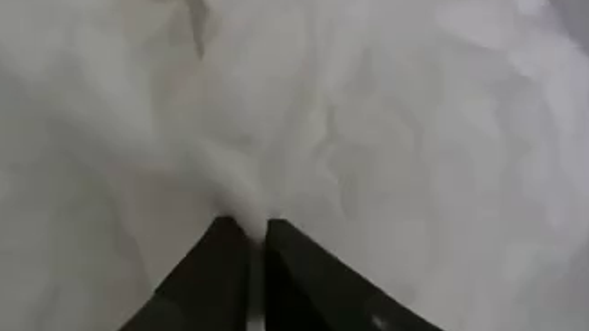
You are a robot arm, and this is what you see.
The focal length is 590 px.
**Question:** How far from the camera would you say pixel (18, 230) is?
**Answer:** The camera is 134 mm from pixel (18, 230).

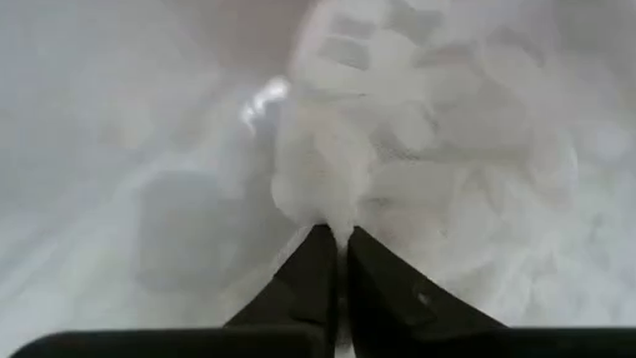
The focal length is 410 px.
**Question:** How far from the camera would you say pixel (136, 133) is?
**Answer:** The camera is 123 mm from pixel (136, 133).

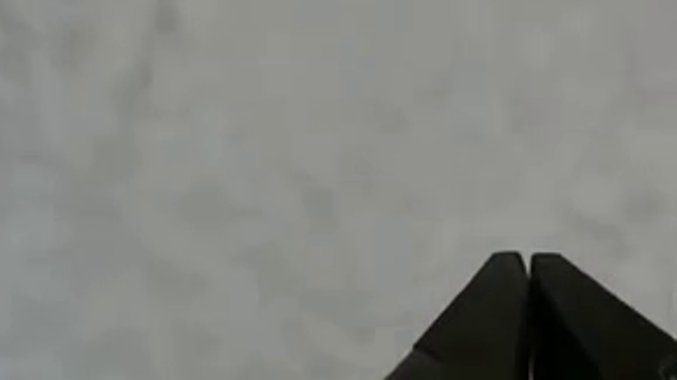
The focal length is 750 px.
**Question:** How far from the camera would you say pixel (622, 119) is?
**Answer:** The camera is 294 mm from pixel (622, 119).

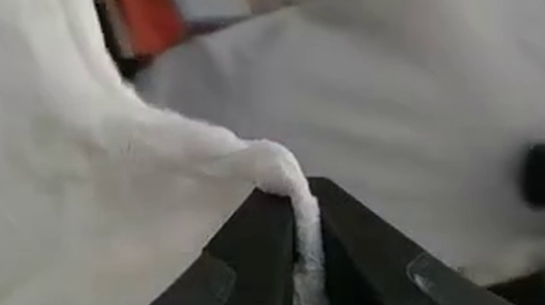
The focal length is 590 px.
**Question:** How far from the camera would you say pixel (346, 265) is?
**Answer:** The camera is 76 mm from pixel (346, 265).

